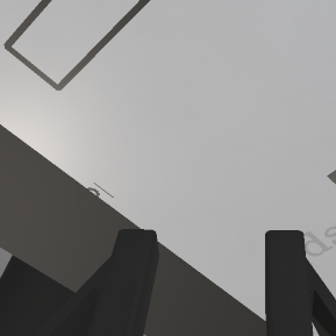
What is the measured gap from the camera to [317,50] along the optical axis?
15.2 centimetres

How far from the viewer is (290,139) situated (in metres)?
0.170

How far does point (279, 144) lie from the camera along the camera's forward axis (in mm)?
172

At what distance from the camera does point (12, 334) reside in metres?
0.471

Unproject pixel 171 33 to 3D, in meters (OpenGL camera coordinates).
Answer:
(0.001, 0.036, -0.156)

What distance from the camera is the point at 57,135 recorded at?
7.20 inches

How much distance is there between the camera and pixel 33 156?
0.190 m

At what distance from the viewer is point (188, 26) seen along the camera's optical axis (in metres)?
0.154

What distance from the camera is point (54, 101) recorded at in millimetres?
176

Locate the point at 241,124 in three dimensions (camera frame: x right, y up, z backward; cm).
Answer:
(2.2, 1.3, -17.0)

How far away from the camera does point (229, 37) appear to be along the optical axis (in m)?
0.154

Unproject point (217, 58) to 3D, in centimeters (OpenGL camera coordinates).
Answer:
(1.4, 3.0, -15.8)
